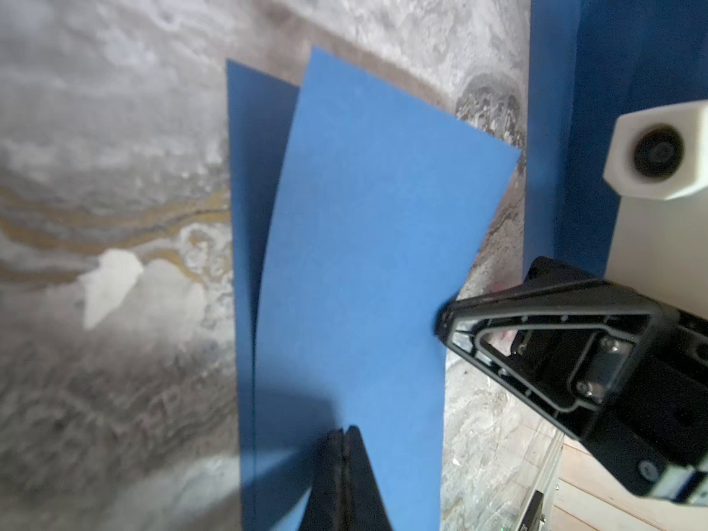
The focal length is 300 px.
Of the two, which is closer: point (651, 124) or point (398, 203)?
point (398, 203)

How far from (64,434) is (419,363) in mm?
109

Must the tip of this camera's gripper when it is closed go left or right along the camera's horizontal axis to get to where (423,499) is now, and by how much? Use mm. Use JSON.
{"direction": "right", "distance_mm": 37}

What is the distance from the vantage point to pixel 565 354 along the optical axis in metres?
0.136

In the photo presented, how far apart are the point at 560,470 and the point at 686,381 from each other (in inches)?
27.31

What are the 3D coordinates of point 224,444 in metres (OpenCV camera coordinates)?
(-0.030, 0.039, 0.068)

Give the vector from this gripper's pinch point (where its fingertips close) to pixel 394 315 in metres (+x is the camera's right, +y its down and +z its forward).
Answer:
(0.017, -0.034, 0.011)

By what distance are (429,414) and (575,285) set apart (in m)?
0.088

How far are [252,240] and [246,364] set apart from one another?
1.07 inches

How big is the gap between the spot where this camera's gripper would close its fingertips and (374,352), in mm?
26

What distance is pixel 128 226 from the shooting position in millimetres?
50

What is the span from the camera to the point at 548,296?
0.133 metres

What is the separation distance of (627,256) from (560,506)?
75.5 cm

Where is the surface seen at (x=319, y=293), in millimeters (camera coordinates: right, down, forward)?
(-10, 7, 80)

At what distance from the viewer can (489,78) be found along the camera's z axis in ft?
0.455

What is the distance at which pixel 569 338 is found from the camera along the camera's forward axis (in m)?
0.135

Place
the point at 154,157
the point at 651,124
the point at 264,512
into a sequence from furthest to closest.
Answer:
the point at 651,124 > the point at 264,512 > the point at 154,157

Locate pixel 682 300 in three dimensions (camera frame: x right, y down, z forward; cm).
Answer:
(13.3, 1.3, 12.3)

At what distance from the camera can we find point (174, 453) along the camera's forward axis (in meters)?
0.060

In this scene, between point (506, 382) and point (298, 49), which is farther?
point (506, 382)

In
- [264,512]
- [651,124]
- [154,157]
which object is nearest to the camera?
[154,157]

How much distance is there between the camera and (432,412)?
0.470 feet

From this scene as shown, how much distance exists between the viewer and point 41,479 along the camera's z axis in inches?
1.83

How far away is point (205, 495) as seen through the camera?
0.067m

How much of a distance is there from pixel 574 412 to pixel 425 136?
0.134 m

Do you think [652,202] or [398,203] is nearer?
[398,203]

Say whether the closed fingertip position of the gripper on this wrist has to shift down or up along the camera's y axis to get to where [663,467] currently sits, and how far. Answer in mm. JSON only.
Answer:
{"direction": "down", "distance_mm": 19}
